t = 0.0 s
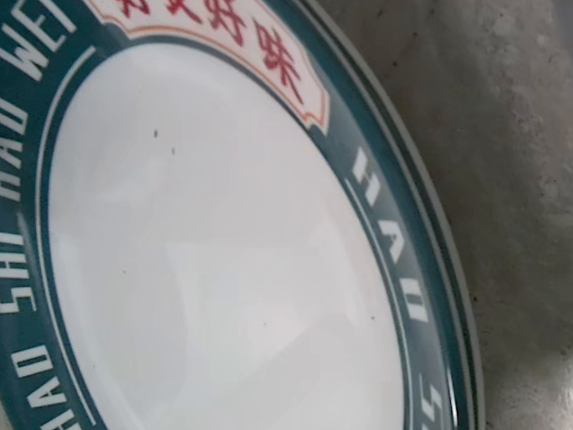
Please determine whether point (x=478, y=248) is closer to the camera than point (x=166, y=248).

Yes.

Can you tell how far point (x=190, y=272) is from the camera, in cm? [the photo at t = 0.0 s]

18 centimeters.

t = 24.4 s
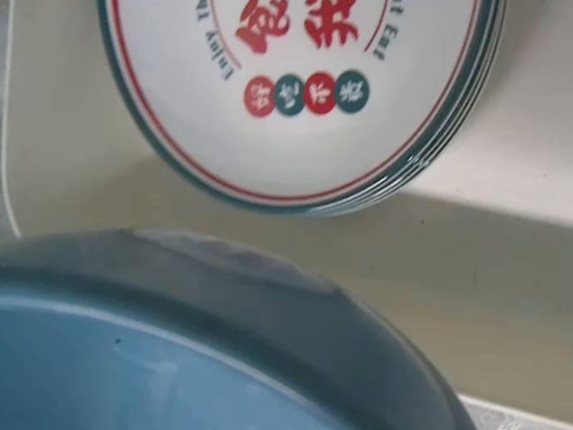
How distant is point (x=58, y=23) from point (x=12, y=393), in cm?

22 centimeters.

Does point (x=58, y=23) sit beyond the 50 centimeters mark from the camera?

No.

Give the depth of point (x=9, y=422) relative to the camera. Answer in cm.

13 centimeters.

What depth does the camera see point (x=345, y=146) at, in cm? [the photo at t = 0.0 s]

12 centimeters.

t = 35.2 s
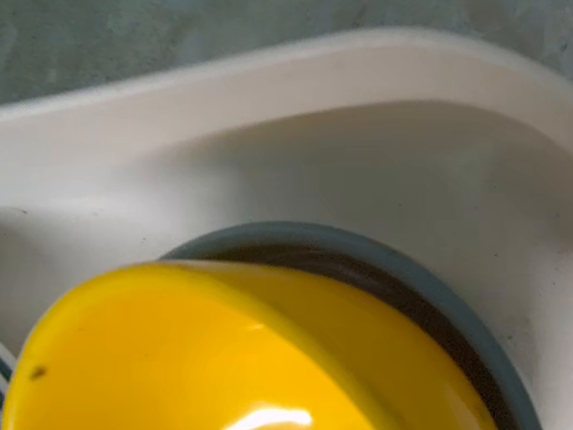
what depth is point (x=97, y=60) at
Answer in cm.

21 centimeters.

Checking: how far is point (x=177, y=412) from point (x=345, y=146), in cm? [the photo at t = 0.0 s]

12 centimeters.

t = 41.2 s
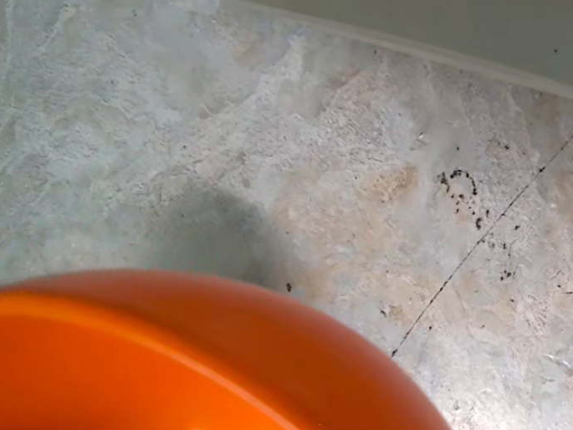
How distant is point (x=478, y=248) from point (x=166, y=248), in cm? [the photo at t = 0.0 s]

10 centimeters.

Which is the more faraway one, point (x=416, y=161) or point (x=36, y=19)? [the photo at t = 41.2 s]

Point (x=36, y=19).

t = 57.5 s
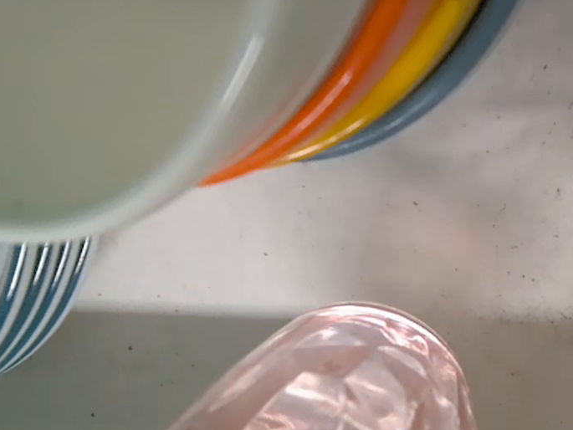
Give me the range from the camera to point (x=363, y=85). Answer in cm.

8 centimeters.

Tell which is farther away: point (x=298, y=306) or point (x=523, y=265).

Point (x=298, y=306).

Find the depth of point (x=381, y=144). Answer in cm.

16 centimeters.

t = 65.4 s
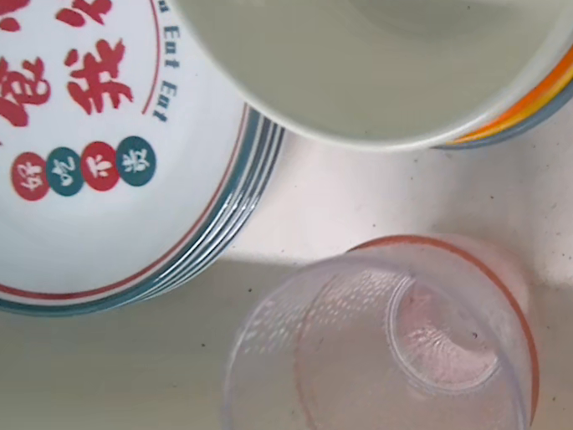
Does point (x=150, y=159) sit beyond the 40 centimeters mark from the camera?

No.

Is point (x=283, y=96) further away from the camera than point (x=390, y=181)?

No.

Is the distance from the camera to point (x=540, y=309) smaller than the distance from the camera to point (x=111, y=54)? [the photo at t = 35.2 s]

Yes.

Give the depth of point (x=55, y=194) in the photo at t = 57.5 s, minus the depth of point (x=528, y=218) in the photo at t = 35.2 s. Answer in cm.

-6 centimeters.

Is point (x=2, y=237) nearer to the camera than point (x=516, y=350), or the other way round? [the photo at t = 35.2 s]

Point (x=516, y=350).

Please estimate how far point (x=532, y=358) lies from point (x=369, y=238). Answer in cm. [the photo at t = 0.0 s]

5 centimeters.

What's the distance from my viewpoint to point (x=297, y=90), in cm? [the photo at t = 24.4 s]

29 centimeters.

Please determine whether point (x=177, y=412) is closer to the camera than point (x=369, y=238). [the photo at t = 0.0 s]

No.

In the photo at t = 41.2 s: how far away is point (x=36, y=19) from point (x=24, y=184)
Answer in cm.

10 centimeters.

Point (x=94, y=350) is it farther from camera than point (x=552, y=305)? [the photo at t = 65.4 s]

Yes.

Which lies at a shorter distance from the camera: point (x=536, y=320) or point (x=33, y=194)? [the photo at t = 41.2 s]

Point (x=536, y=320).

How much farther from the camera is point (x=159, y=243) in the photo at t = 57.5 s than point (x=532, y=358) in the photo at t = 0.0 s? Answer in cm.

9 centimeters.

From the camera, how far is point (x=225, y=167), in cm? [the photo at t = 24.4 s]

30 centimeters.

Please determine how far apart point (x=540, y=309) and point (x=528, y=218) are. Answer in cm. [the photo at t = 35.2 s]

2 centimeters.

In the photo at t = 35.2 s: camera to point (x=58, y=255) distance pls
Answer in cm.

20 centimeters.

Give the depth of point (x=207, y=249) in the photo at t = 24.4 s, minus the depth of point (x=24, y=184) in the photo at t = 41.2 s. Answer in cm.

-37 centimeters.

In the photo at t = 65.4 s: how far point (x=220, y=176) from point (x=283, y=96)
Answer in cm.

8 centimeters.

